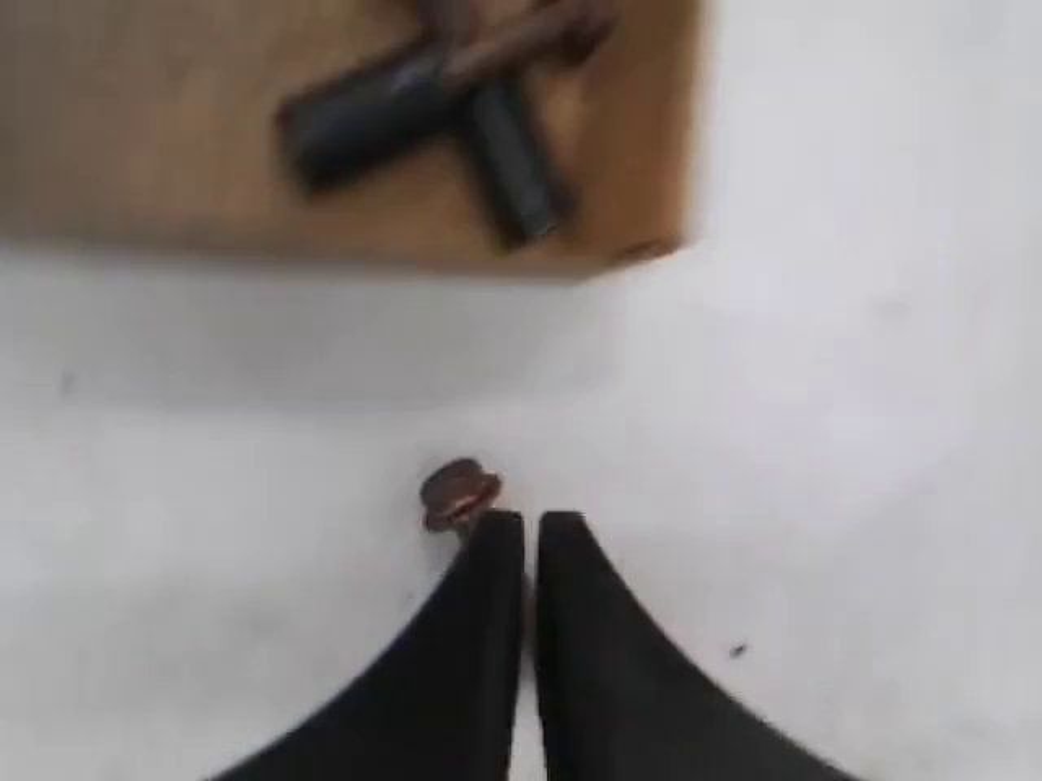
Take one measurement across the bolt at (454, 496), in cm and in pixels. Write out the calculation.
Real size ≈ 2.0 cm
Endpoints: (424, 527), (482, 469)
Size in pixels = √((482 - 424)² + (527 - 469)²) = 82 px
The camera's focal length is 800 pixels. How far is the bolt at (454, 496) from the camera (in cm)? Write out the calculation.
Distance from the camera = focal length · real size / size in pixels = 800 · 2.0 / 82 = 19.5 cm
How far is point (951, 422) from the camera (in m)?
0.292
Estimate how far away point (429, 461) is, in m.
0.207
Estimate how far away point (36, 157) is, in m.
0.170
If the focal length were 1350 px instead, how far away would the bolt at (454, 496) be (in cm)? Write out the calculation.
Distance from the camera = focal length · real size / size in pixels = 1350 · 2.0 / 82 = 32.9 cm
